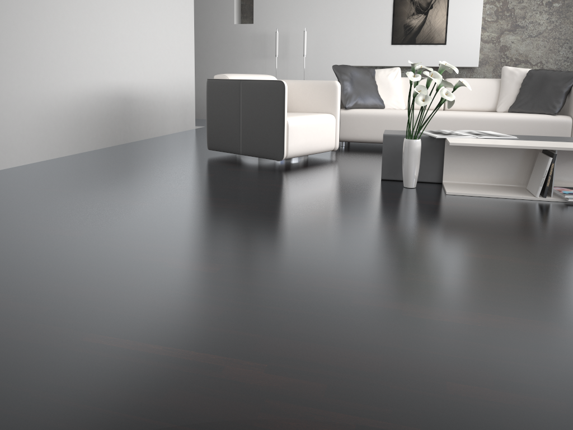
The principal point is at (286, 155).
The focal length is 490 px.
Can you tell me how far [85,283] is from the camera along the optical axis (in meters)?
1.62

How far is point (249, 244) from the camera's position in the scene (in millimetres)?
2015

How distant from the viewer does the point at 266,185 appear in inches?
124

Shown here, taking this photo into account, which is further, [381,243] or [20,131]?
[20,131]

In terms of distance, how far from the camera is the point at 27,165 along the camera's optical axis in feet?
12.1

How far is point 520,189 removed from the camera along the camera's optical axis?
3.06m

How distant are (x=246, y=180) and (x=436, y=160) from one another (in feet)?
4.14

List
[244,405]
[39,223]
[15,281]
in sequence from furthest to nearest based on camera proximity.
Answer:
[39,223], [15,281], [244,405]

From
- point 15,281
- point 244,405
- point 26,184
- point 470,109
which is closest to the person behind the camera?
point 244,405

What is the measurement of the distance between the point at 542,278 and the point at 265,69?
6.21 metres

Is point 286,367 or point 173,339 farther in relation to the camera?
point 173,339

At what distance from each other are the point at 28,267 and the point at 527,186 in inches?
108

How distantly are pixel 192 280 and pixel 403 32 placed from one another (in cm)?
603

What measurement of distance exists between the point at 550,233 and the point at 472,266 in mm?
667

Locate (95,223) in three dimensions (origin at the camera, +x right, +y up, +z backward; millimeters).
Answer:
(-880, -312, -2268)

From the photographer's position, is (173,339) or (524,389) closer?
(524,389)

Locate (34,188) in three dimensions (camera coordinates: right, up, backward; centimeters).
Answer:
(-150, -20, -293)

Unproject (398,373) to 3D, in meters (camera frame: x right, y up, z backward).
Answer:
(0.26, -0.51, -1.15)

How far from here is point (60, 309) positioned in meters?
1.43

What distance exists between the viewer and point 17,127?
11.9 feet

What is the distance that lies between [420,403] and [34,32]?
148 inches

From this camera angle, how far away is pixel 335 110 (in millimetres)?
4231

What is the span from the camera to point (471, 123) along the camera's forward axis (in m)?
4.60
